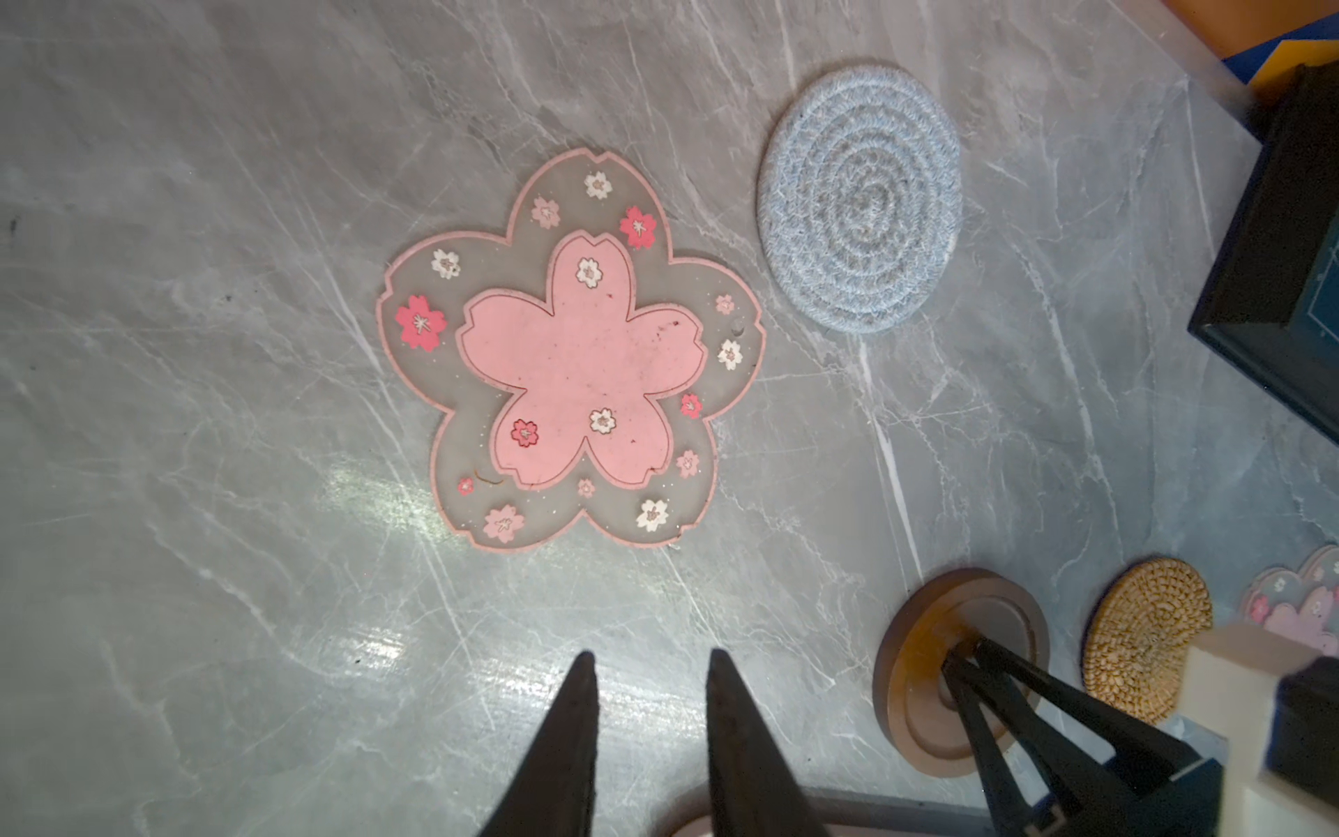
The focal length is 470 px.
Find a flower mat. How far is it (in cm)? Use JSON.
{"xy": [579, 347], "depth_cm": 19.1}
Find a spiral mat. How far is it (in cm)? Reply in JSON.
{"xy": [858, 196], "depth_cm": 20.8}
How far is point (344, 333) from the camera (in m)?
0.172
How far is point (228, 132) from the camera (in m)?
0.157
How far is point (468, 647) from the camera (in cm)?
19.7
